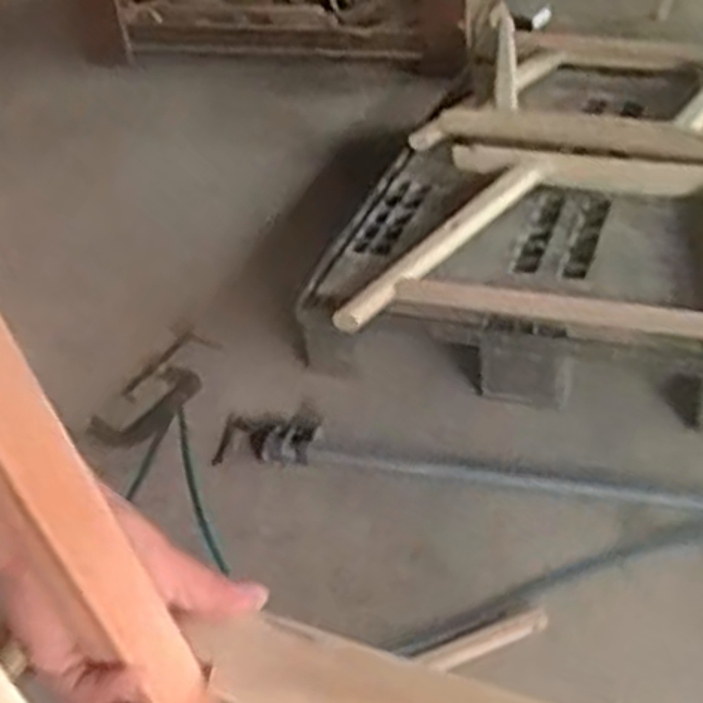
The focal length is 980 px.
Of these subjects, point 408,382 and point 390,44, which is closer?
point 408,382

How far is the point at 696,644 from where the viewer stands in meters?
1.221

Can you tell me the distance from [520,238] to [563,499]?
508mm

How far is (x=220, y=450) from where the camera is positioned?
1.579 meters

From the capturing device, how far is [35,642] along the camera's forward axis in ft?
1.653

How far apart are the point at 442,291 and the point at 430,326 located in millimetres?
60

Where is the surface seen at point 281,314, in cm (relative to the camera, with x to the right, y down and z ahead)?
(-12.0, -6.3, 173.7)

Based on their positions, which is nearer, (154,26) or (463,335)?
(463,335)

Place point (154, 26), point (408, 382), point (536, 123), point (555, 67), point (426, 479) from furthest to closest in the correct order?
point (154, 26)
point (555, 67)
point (536, 123)
point (408, 382)
point (426, 479)

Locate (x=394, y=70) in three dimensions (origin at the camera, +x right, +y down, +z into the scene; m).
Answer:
(0.107, -0.660, 2.388)

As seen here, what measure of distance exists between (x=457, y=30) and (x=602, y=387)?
1.150 meters

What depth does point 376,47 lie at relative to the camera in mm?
2436

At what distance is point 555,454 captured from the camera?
5.021 feet

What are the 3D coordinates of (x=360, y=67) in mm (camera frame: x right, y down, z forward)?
(27, -682, 2452)

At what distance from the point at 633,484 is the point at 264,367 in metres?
0.662

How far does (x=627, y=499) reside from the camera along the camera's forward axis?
4.476 feet

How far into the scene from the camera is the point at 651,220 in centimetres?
167.4

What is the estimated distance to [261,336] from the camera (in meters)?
1.743

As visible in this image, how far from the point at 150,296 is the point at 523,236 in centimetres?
73.3

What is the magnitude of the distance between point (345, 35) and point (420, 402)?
1.228 meters

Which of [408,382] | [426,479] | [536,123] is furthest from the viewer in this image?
[536,123]

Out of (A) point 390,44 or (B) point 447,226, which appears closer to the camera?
(B) point 447,226

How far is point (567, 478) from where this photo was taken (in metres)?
1.403
